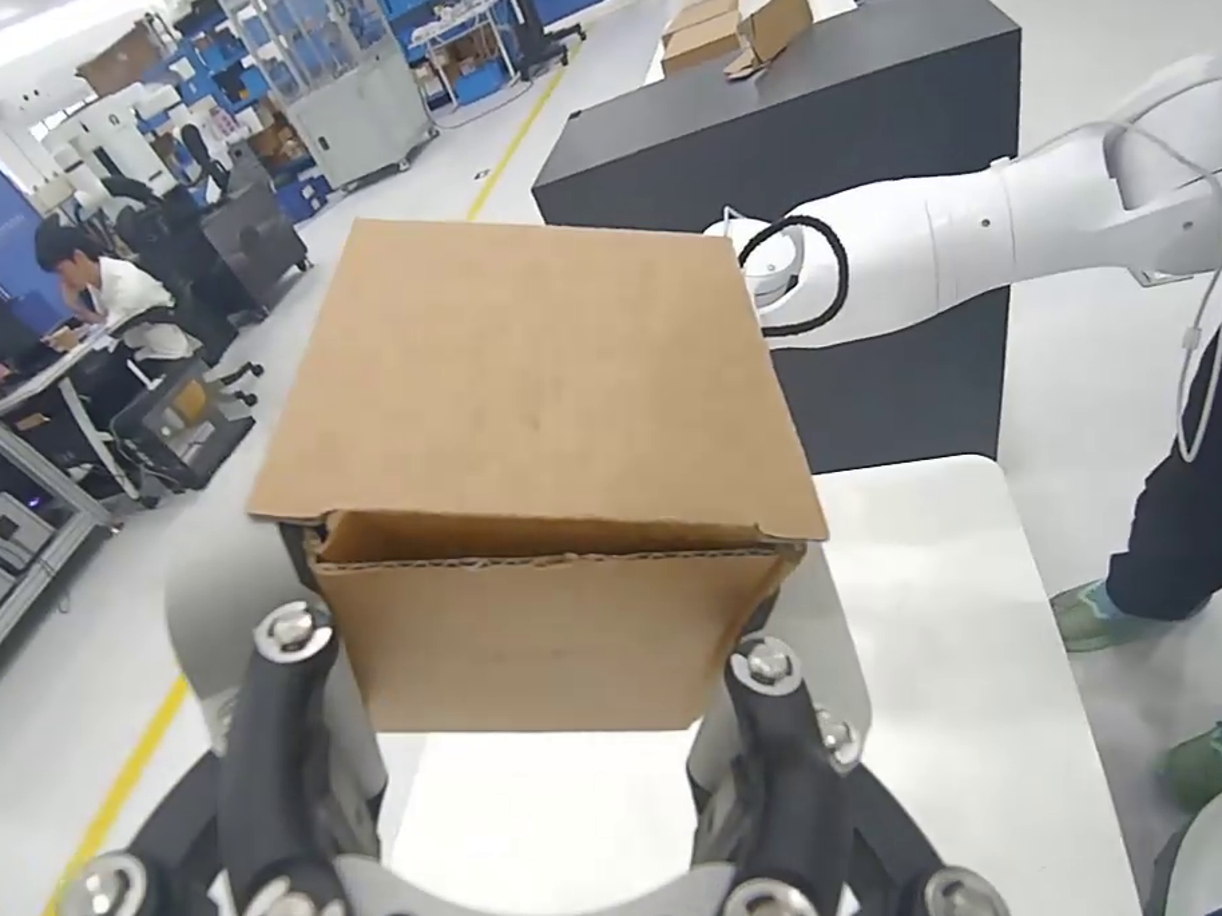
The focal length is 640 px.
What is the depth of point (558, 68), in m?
5.527
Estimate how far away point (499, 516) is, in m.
0.089
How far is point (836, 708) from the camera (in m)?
0.090
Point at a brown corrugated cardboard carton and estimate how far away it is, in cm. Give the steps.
Pixel: (536, 452)
Edge pixels: (258, 476), (809, 476)
Size in pixels = 809 - 258 = 551 px
True size ≈ 8.1 cm
Depth = focal length · true size / size in pixels = 640 · 8.1 / 551 = 9.4 cm
